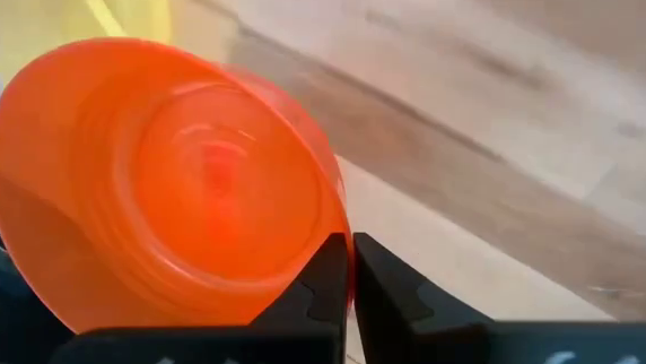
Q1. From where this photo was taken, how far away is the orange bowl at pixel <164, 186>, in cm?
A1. Somewhere near 14.6 cm.

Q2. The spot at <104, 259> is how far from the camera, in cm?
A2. Maybe 14.1 cm.

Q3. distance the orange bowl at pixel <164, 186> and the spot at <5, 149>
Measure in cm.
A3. Approximately 5.1 cm.

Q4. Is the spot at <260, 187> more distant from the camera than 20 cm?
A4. no

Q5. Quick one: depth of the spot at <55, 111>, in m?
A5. Close to 0.117 m.

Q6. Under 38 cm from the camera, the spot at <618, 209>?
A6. yes

